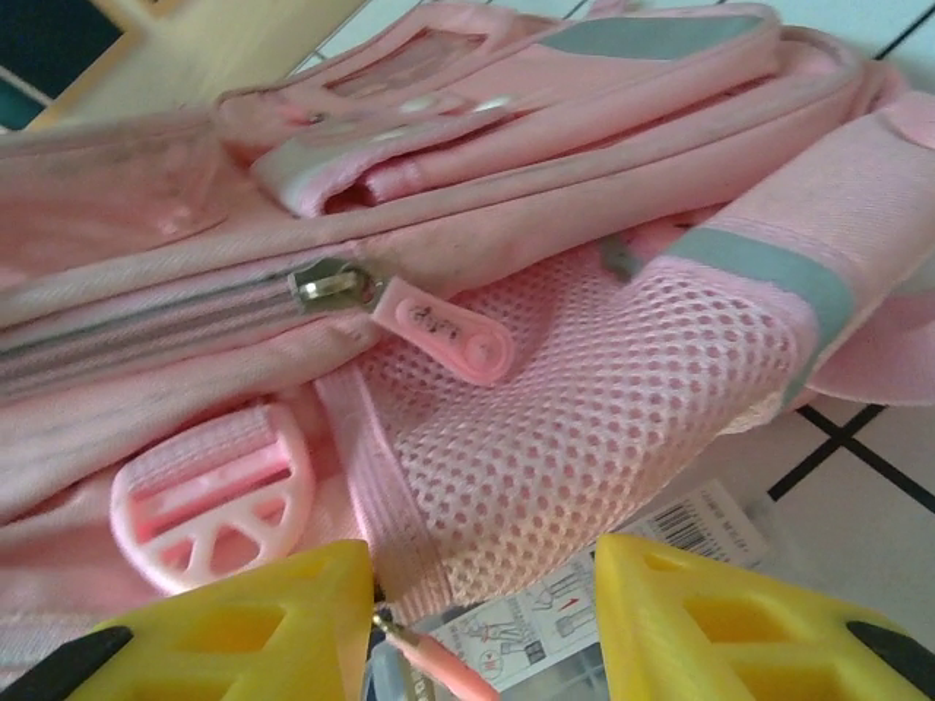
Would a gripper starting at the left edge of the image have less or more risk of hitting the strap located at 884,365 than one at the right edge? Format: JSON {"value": "less"}
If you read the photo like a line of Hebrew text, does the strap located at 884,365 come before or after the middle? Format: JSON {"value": "before"}
